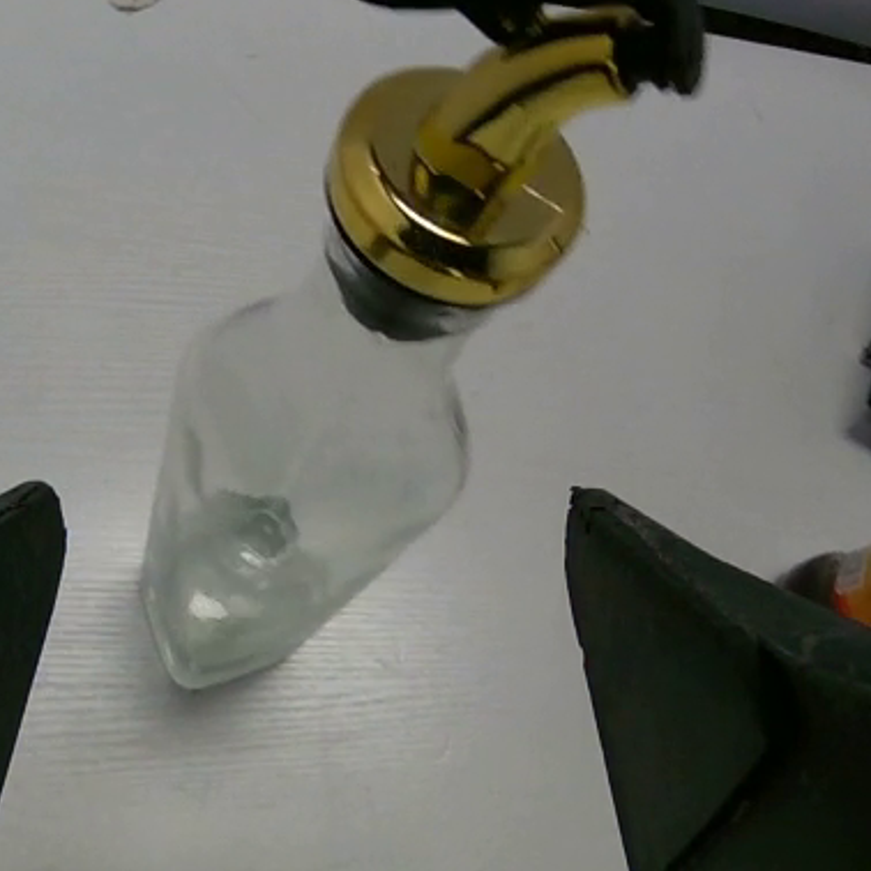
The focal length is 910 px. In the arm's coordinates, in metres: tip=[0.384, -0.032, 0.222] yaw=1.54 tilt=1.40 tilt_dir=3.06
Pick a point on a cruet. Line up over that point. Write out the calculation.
Cruet: pixel (316, 443)
Where the gripper would land: (177, 722)
Gap right in the image ≈ 0.004 m
Gap up in the image ≈ 0.018 m
Image right, in the arm's axes = (cos(yaw), sin(yaw)) = (cos(1.54), sin(1.54)) = (0.031, 1.000)
Image up, in the arm's axes = (-sin(yaw), cos(yaw)) = (-1.000, 0.031)
Move = gap right × image right + gap up × image up = 0.004 × (0.031, 1.000) + 0.018 × (-1.000, 0.031) = (-0.018, 0.005) m
Target = tip + move = (0.384, -0.032) + (-0.018, 0.005) = (0.366, -0.027) m
Distance to move = √((-0.018)² + 0.005²) = 0.019 m
Lined up before moving (within 0.02 m)? 0.019 < 0.02, so yes
